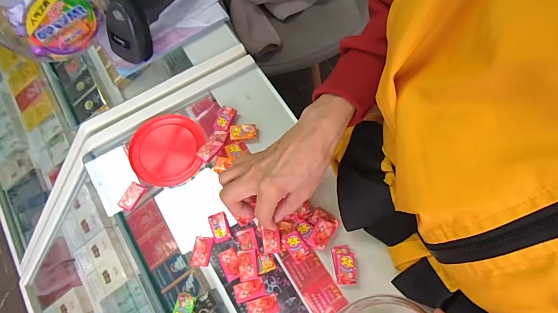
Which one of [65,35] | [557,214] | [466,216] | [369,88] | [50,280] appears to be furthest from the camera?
[50,280]

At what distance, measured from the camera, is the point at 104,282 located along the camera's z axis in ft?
2.059

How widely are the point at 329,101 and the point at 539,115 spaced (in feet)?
0.681

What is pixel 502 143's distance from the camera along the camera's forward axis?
0.170 m

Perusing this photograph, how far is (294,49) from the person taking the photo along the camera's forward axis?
1.041 metres

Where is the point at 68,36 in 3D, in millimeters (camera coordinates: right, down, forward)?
(-284, -161, 472)

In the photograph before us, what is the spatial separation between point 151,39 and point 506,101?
50.0 cm

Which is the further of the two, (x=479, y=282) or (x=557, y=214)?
(x=479, y=282)

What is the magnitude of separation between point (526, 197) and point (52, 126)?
849mm

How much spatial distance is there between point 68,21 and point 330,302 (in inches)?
21.02

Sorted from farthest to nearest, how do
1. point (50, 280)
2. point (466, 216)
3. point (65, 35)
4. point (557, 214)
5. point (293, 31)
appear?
point (50, 280)
point (293, 31)
point (65, 35)
point (466, 216)
point (557, 214)

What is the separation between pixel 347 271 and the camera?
0.379 meters

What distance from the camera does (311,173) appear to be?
0.334 m

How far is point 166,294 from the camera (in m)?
0.586

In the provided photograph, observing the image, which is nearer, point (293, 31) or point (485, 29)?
point (485, 29)

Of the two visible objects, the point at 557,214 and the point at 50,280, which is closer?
the point at 557,214

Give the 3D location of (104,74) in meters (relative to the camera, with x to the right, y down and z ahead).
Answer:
(-0.371, -0.174, 0.737)

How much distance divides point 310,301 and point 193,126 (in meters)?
0.317

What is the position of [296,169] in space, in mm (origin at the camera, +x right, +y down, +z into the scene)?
(18, 14, 331)

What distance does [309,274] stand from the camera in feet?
1.678

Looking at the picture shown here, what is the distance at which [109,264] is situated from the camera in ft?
2.074

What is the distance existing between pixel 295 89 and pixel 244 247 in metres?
1.175

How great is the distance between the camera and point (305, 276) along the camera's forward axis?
51.4 cm
